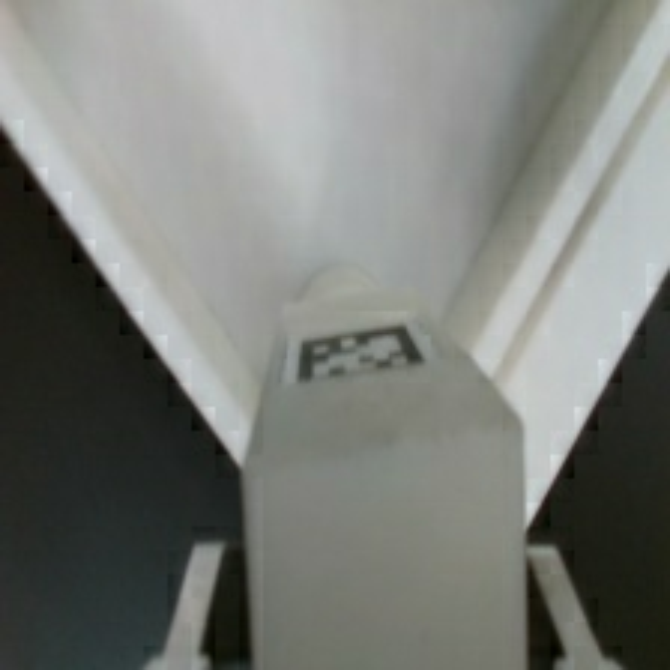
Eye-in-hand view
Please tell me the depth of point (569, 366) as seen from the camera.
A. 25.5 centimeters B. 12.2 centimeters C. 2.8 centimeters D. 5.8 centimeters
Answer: B
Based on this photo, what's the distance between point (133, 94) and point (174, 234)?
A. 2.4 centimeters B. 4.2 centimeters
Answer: A
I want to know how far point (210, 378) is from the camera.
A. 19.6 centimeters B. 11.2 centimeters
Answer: B
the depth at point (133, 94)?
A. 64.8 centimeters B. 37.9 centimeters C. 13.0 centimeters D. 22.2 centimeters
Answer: C
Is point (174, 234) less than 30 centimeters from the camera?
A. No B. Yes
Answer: B
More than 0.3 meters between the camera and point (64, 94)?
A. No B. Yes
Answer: A
